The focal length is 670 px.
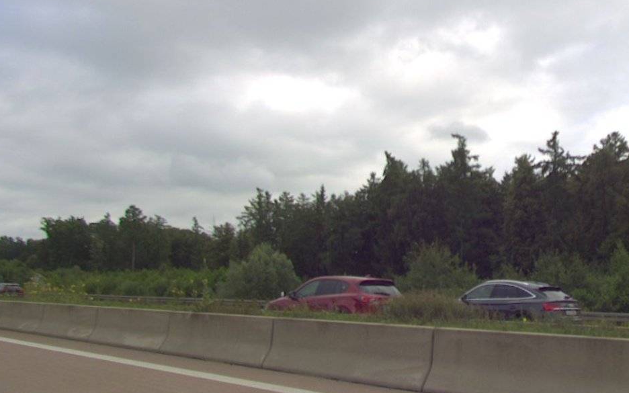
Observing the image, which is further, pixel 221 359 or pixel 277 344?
pixel 221 359

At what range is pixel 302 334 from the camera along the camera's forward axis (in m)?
10.4

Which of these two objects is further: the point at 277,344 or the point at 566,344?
the point at 277,344

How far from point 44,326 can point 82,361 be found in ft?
22.3

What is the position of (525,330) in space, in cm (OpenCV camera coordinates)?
(272, 167, 824)

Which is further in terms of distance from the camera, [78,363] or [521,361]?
[78,363]

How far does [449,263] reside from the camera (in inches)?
2810

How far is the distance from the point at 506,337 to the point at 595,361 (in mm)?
1123

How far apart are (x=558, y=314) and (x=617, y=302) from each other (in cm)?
623

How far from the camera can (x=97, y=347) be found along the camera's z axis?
50.9 ft

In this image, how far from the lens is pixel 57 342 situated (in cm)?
1699

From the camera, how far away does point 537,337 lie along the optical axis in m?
7.11

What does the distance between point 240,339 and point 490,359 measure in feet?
17.4

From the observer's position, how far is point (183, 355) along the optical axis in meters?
12.8

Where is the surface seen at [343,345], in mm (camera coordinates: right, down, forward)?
(414, 2083, 9586)

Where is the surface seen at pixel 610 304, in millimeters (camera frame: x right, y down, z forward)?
(6758, 2377, 14360)

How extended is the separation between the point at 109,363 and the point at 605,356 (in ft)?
29.1

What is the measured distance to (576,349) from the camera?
6.63m

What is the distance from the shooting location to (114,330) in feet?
51.2

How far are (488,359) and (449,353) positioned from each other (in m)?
0.61

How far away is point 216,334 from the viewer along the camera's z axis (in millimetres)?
12268

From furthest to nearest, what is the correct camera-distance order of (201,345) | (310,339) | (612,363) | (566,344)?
(201,345) → (310,339) → (566,344) → (612,363)

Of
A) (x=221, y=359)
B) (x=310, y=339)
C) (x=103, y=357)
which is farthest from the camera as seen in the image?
(x=103, y=357)
